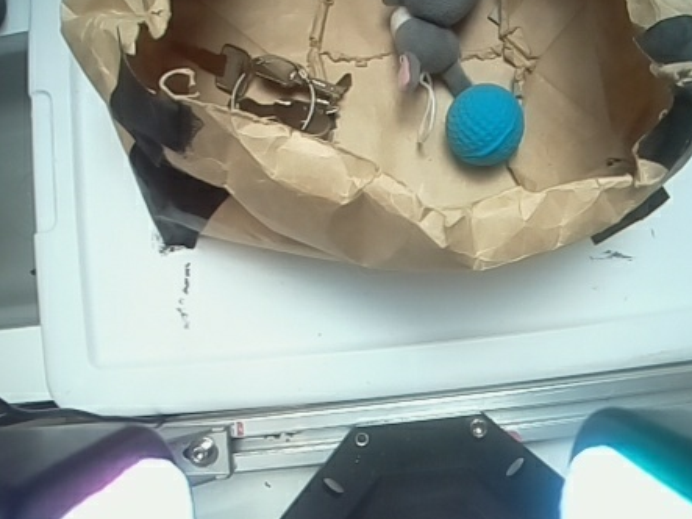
Distance from pixel <592, 257> to pixel <425, 80>? Report lengths in metres.
about 0.137 m
The gray animal or pixel <25, 216>, farther from camera? If something is missing from the image, reply 'null'.
pixel <25, 216>
Locate a white lid with one point. If something is missing from the image, reply 'null'.
<400, 314>
Using depth, how far is pixel <400, 132> from the ball at pixel <486, 127>? Report lengths in metres. If something is missing from the image, reply 'null'.
about 0.052 m
Pixel <221, 329>: more than 0.47 m from the lens or not? (yes/no)
no
